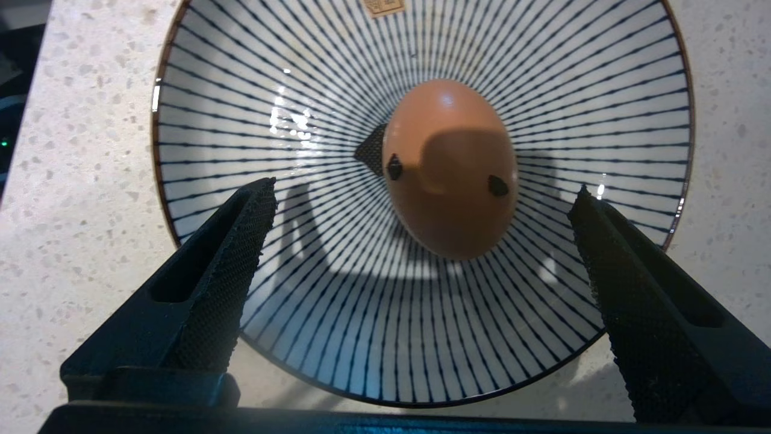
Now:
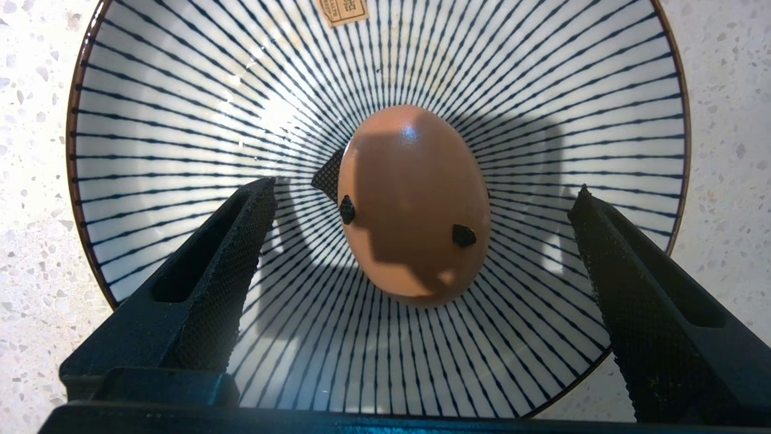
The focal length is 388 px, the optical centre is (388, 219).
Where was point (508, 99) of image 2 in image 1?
[528, 81]
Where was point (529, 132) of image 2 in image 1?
[547, 111]
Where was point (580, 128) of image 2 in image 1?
[594, 107]
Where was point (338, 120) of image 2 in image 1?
[378, 99]
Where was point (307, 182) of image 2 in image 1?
[350, 155]
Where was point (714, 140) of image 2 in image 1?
[717, 121]
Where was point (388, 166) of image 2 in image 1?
[431, 127]
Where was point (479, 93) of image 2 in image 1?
[502, 76]
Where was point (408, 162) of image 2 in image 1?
[448, 123]
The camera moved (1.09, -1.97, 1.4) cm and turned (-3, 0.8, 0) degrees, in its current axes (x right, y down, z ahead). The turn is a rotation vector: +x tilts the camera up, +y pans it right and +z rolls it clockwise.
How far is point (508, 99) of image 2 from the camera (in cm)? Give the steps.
Match in image 1: (528, 81)
Lens distortion: small
Without the rotation = (528, 81) rotated by (3, -0.8, 0) degrees = (525, 58)
Shift in y = 58 - 99 = -41 px
Pixels from centre = 58 - 219 = -161 px
Depth = (focal length * move down - pixels from centre * move ahead) / shift = (388 * (-1.97) - (-161) * 1.4) / (-41) = (-764.36 - (-225.4)) / (-41) = -538.96 / (-41) = 13.1 cm
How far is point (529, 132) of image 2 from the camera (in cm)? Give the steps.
Match in image 1: (547, 111)
Lens distortion: small
Without the rotation = (547, 111) rotated by (3, -0.8, 0) degrees = (543, 89)
Shift in y = 89 - 132 = -43 px
Pixels from centre = 89 - 219 = -130 px
Depth = (focal length * move down - pixels from centre * move ahead) / shift = (388 * (-1.97) - (-130) * 1.4) / (-43) = (-764.36 - (-182)) / (-43) = -582.36 / (-43) = 13.5 cm
